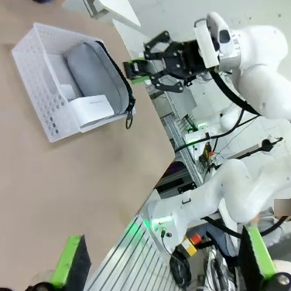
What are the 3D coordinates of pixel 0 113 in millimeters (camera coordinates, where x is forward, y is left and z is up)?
(393, 223, 51)

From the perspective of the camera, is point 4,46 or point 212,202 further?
point 212,202

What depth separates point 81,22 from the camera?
80.4 centimetres

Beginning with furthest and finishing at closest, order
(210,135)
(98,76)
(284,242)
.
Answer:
(284,242)
(210,135)
(98,76)

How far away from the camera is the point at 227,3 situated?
295.8 centimetres

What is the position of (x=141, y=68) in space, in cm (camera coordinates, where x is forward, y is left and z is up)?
(54.4, 0.8, 15.3)

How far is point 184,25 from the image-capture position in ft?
10.682

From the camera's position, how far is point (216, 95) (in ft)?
10.569

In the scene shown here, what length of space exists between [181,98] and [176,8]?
5.283 feet

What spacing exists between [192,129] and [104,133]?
1667mm

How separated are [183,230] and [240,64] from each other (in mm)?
670

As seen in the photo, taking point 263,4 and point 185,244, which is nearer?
point 185,244

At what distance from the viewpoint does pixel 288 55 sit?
2869mm

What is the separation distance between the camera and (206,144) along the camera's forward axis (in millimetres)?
2290

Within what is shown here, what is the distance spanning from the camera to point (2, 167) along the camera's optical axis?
0.362 metres

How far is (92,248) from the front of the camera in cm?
47.0

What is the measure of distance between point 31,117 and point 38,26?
0.536 ft
